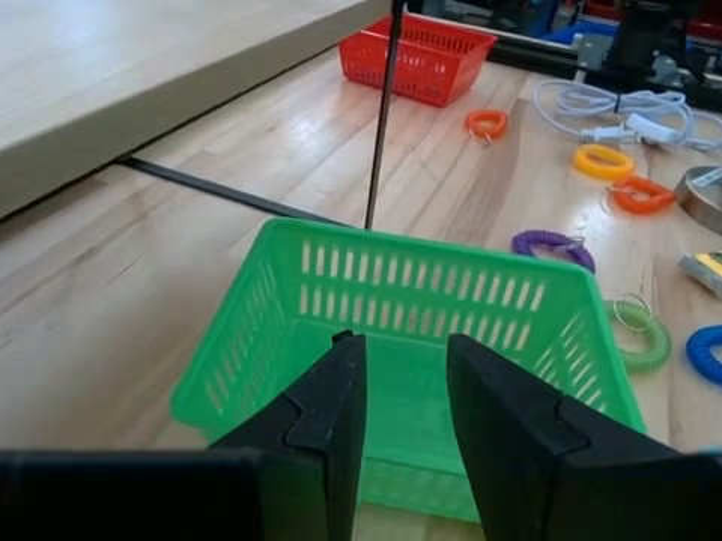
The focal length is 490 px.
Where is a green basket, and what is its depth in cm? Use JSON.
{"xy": [333, 278], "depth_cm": 24.3}
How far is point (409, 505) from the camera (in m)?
0.188
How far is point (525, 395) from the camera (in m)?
0.074
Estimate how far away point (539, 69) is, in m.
0.648
